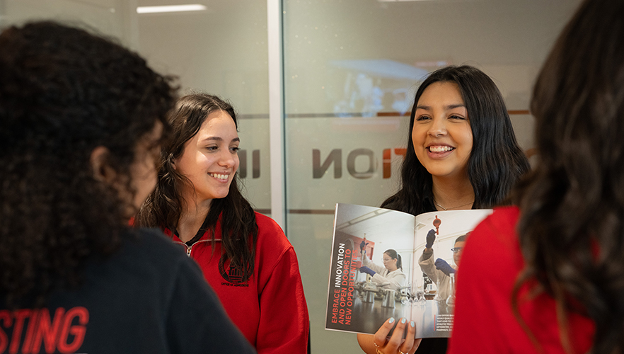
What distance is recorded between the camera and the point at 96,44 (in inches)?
25.9

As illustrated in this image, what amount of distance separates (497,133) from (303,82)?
1.43 m

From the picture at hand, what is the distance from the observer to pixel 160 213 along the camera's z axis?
1757 mm

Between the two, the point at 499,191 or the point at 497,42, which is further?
the point at 497,42

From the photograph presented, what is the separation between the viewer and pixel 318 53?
2.71 metres

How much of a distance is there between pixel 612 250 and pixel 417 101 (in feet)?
4.00

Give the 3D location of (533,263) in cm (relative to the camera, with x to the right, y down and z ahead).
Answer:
(25, 10, 54)

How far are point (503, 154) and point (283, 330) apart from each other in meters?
0.95

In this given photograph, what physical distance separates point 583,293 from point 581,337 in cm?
7

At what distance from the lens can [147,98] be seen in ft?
2.31

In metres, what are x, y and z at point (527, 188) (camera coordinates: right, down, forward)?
(0.27, 0.01, 0.59)

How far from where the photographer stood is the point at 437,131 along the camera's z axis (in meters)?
1.52

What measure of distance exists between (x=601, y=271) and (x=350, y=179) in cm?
221

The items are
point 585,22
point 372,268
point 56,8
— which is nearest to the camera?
point 585,22

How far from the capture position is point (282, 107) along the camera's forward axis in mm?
2748

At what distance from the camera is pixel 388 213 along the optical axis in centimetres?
135

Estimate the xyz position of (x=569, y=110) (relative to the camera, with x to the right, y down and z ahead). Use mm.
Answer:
(293, -75, 540)

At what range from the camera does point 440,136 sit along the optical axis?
1524 millimetres

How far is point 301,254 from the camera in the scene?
280 centimetres

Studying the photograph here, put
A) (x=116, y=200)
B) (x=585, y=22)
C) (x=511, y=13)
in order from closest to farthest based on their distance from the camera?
(x=585, y=22) → (x=116, y=200) → (x=511, y=13)

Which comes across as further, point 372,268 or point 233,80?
point 233,80

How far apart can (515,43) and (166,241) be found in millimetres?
2332

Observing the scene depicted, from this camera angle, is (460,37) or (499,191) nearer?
(499,191)
